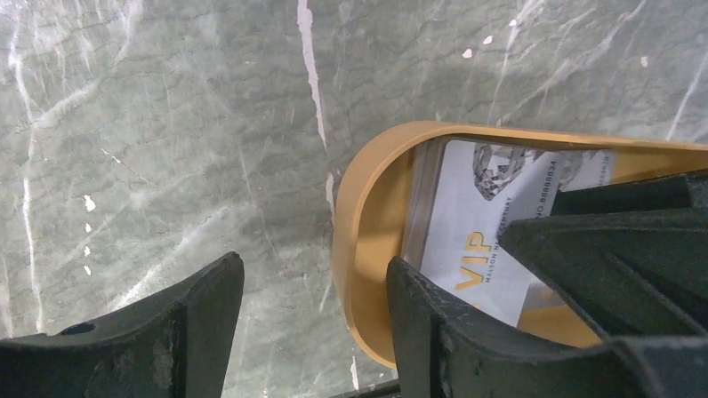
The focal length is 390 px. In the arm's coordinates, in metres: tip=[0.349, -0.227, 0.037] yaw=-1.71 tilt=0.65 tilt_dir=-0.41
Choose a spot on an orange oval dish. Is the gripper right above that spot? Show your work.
Orange oval dish: pixel (358, 204)
Where the gripper would land: (303, 235)
Error right in the image ≈ 0.013 m
Error up in the image ≈ 0.025 m
Image right, in the arm's axes = (cos(yaw), sin(yaw)) = (cos(-1.71), sin(-1.71)) = (-0.139, -0.990)
Image up, in the arm's axes = (-sin(yaw), cos(yaw)) = (0.990, -0.139)
Move = error right × image right + error up × image up = 0.013 × (-0.139, -0.990) + 0.025 × (0.990, -0.139) = (0.023, -0.016) m
Goal = tip + move = (0.349, -0.227) + (0.023, -0.016) = (0.372, -0.243) m
Length of the move = √(0.023² + (-0.016)²) = 0.028 m
Lined up (within 0.02 m)? 0.028 ≥ 0.02, so no
